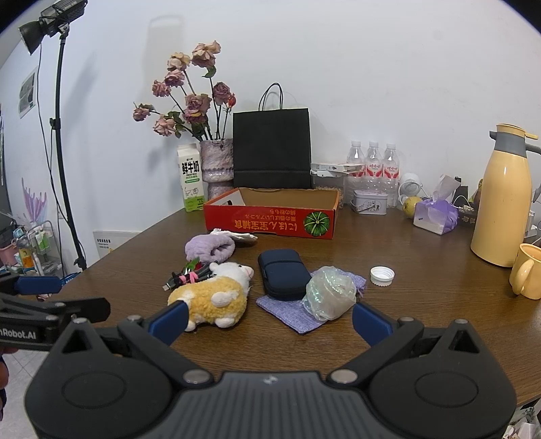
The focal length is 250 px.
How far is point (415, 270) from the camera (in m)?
0.414
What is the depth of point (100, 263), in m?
0.490
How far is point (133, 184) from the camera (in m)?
1.040
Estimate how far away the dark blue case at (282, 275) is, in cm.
38.9
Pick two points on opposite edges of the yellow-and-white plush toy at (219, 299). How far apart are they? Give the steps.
Physical size ≈ 6.6 cm
Endpoints: (205, 280), (236, 323)
Size in pixels = √((236 - 205)² + (323 - 280)²) = 53 px
